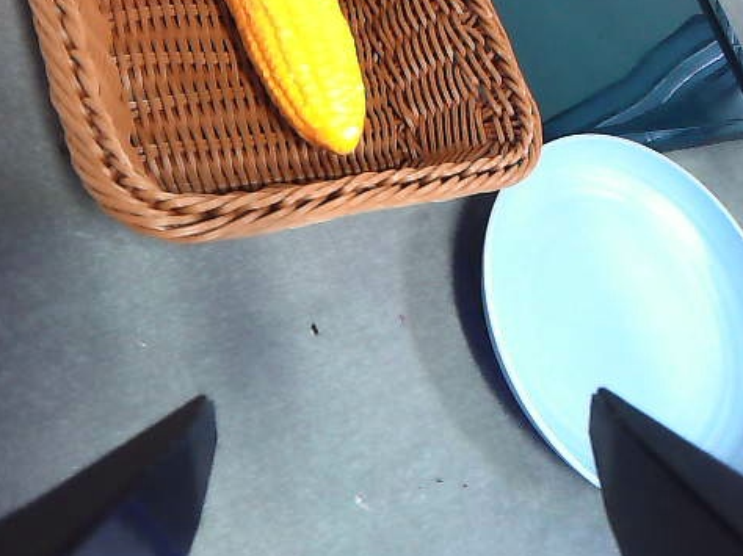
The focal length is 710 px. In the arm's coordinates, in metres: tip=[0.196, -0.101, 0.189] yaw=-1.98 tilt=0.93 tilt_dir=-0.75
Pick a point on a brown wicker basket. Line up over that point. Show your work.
Brown wicker basket: pixel (182, 149)
Spot straight below the gripper: (217, 530)
Error right in the image ≈ -0.036 m
Error up in the image ≈ 0.146 m
Image right, in the arm's axes = (cos(yaw), sin(yaw)) = (cos(-1.98), sin(-1.98)) = (-0.398, -0.917)
Image up, in the arm's axes = (-sin(yaw), cos(yaw)) = (0.917, -0.398)
Move = error right × image right + error up × image up = -0.036 × (-0.398, -0.917) + 0.146 × (0.917, -0.398) = (0.148, -0.025) m
Target = tip + move = (0.196, -0.101) + (0.148, -0.025) = (0.344, -0.126) m
Distance to move = √(0.148² + (-0.025)²) = 0.150 m
Lined up before moving (within 0.02 m)? 0.150 ≥ 0.02, so no
